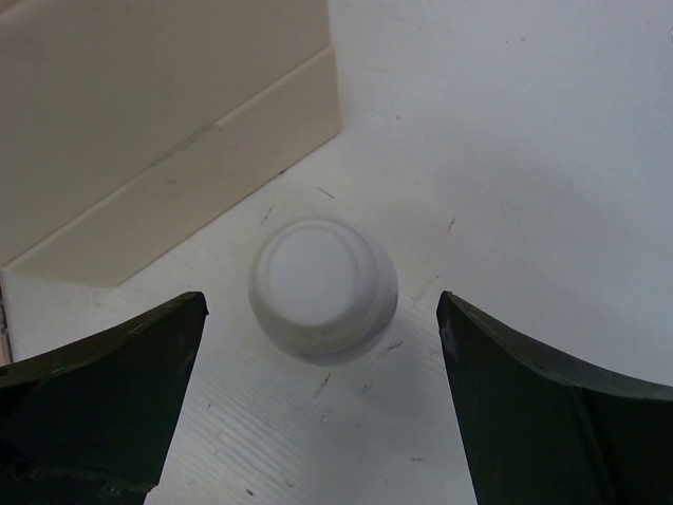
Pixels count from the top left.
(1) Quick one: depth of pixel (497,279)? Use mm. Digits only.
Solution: 236
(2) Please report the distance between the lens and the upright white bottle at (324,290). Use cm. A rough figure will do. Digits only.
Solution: 9
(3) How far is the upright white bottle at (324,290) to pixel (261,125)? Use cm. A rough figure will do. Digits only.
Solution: 13
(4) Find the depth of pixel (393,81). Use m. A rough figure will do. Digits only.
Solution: 0.26
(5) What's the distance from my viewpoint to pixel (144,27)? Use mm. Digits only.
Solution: 120
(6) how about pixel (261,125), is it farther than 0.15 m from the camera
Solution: yes
